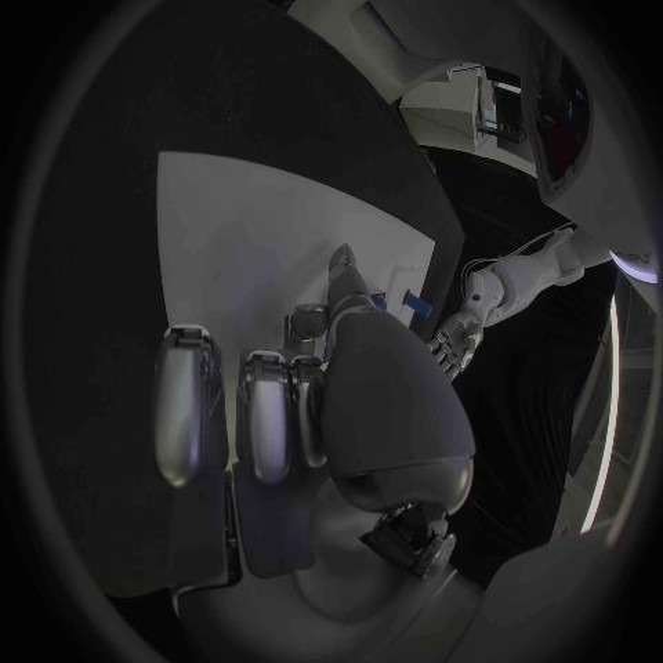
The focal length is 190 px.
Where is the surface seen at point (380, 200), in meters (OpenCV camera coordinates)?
(0.057, -0.111, 0.175)

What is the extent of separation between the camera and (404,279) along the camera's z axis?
27.5cm

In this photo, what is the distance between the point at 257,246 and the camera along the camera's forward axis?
112 millimetres

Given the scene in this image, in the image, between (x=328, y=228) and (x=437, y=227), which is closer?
(x=328, y=228)

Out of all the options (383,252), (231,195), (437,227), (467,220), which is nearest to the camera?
(231,195)

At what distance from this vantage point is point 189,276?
0.088 meters

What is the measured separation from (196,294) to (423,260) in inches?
13.43

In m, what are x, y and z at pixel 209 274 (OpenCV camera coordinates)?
(-0.071, -0.027, 0.096)

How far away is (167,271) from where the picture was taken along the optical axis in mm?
78

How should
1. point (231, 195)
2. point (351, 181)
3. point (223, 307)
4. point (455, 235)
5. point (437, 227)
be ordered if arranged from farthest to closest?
point (455, 235)
point (437, 227)
point (351, 181)
point (223, 307)
point (231, 195)

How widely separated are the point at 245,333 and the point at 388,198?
0.610ft

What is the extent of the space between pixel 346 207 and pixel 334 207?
0.54 inches

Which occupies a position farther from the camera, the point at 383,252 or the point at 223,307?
the point at 383,252

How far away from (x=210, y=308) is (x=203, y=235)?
0.122 ft

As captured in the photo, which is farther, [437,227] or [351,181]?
[437,227]

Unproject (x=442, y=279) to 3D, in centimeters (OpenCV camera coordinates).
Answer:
(35.2, -12.4, 49.4)

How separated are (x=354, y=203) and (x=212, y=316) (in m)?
0.139

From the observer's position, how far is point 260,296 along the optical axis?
127 millimetres

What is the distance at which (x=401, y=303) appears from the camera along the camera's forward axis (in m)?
0.299

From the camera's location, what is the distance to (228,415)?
14.6cm

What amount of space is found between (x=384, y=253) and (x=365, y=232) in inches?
1.89

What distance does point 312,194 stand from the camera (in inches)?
4.82

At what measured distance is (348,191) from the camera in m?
0.143
